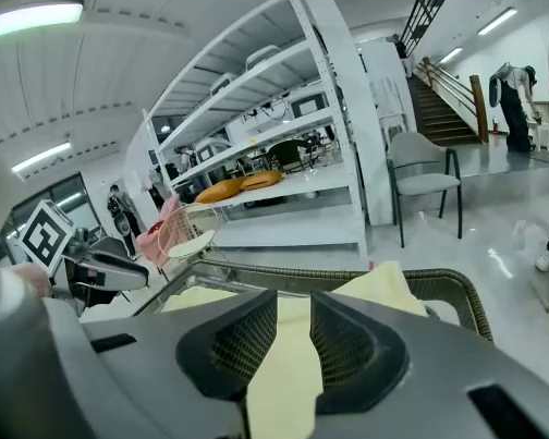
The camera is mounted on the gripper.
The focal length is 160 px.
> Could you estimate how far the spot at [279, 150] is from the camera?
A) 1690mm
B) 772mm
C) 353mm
A) 1690mm
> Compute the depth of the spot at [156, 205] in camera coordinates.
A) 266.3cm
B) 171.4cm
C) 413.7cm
C) 413.7cm
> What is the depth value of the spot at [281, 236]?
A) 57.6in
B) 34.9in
A) 57.6in
